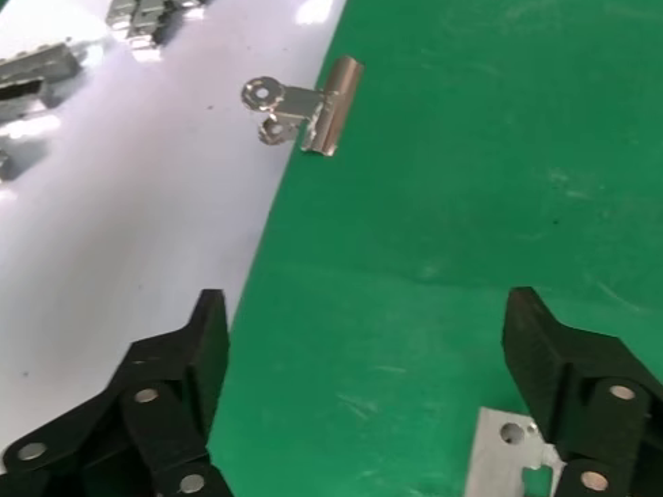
Looking at the surface at (88, 337) and the surface at (387, 101), the camera sits closer to the surface at (387, 101).
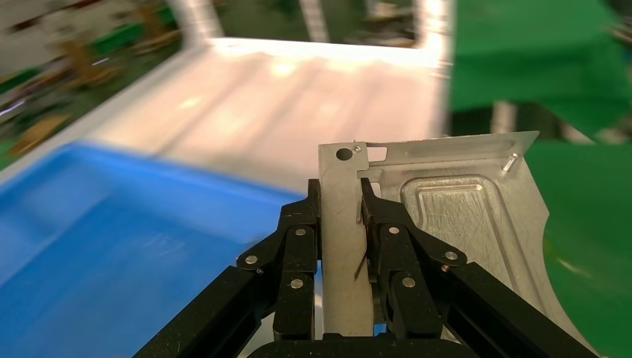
Looking at the surface at (552, 224) and the surface at (481, 84), the camera sits closer to the surface at (552, 224).
